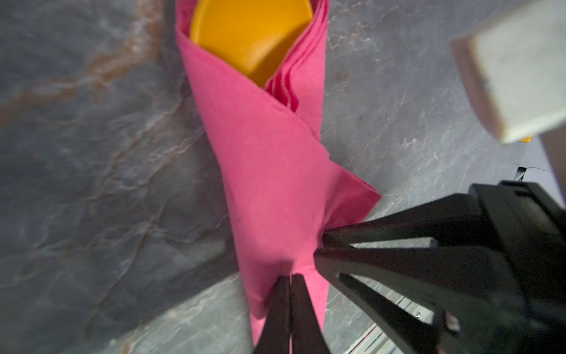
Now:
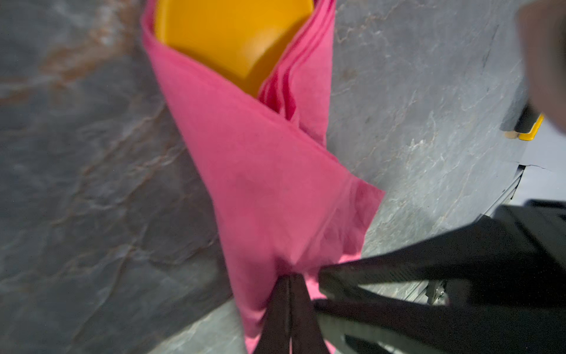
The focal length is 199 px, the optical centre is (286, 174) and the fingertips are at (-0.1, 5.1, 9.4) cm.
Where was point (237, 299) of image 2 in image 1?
[243, 279]
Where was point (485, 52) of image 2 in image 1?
[474, 56]
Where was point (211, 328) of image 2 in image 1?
[216, 306]
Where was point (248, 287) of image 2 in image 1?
[254, 268]
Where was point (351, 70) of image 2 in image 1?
[343, 73]
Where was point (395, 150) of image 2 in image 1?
[387, 147]
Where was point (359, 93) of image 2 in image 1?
[352, 93]
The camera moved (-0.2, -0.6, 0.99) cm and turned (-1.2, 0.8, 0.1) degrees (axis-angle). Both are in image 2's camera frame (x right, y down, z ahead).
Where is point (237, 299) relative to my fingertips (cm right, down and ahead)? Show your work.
In image 1: (243, 279)
Lens distortion: small
Without the rotation = (243, 279) rotated by (1.2, -0.8, -0.1) degrees = (241, 274)
Parallax in y = 274 - 299 = -25 px
Pixels from centre = 274 - 174 = 100 px
Depth = (focal length × move down - pixels from centre × move ahead) / parallax = (199 × (-0.6) - 100 × 0.99) / (-25) = (-119.4 - 99) / (-25) = -218.4 / (-25) = 8.7 cm
Right of the camera ≈ -2.2 cm
Down from the camera ≈ 5.1 cm
From the fingertips = (right, down, depth) - fingertips = (-2.2, 5.1, 8.7) - (-0.1, 5.1, 9.4) = (-2.1, 0.0, -0.7) cm
Between the fingers? maybe
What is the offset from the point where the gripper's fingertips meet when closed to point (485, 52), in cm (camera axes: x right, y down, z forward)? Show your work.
In image 1: (474, 56)
Lens distortion: small
Without the rotation = (474, 56) rotated by (1.2, -0.8, -0.1) degrees = (471, 52)
Parallax in x = 471 - 485 = -14 px
Pixels from centre = 471 - 286 = 185 px
Depth = (focal length × move right - pixels from centre × move ahead) / parallax = (199 × (-0.2) - 185 × 0.99) / (-14) = (-39.8 - 183.15) / (-14) = -222.95 / (-14) = 15.9 cm
Right of the camera ≈ 15.9 cm
Down from the camera ≈ -9.1 cm
From the fingertips = (right, down, depth) - fingertips = (15.9, -9.1, 15.9) - (-0.1, 5.1, 9.4) = (16.0, -14.2, 6.5) cm
Between the fingers? no
